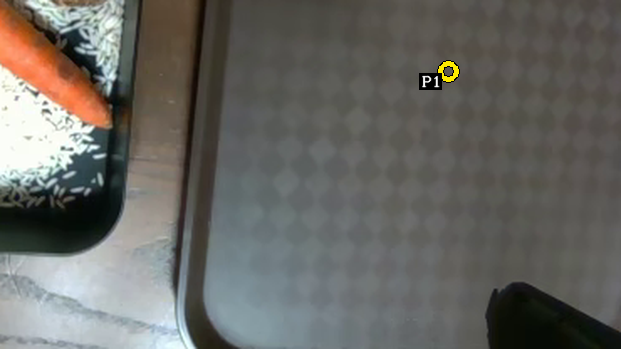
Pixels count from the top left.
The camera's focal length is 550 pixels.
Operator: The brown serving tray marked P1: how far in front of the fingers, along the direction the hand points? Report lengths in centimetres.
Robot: 20.9 centimeters.
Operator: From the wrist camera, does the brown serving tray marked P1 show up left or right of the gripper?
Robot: Right.
